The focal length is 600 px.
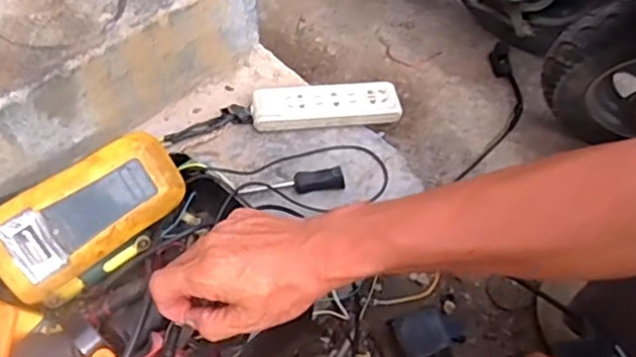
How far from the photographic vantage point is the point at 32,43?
2.066 feet

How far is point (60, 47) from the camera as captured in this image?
62.9cm

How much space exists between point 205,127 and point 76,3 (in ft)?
0.653

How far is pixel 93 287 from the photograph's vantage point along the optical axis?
556 mm

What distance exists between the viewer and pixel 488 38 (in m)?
1.230

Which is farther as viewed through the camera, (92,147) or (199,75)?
(199,75)

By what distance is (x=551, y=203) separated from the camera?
0.379 m

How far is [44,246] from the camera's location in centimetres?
50.6

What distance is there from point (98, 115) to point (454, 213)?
452mm

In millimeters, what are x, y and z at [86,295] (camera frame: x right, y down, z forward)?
(-216, 109, 551)

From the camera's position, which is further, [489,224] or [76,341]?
[76,341]

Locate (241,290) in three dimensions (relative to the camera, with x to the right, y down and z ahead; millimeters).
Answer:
(-55, 79, 423)

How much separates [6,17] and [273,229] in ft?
1.381

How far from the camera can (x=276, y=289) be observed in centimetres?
42.7

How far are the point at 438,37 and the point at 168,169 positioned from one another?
0.812 m

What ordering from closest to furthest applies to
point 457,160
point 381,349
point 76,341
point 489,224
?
point 489,224 < point 76,341 < point 381,349 < point 457,160

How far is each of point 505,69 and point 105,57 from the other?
0.794m

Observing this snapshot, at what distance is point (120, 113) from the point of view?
70.3 centimetres

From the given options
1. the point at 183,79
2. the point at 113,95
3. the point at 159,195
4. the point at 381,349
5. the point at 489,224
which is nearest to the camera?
the point at 489,224

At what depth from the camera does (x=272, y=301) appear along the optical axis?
429mm

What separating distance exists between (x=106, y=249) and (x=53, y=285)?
0.172 ft

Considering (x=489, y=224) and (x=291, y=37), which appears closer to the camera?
(x=489, y=224)

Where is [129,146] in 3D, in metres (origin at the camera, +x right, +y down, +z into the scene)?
(-0.173, -0.029, 0.544)
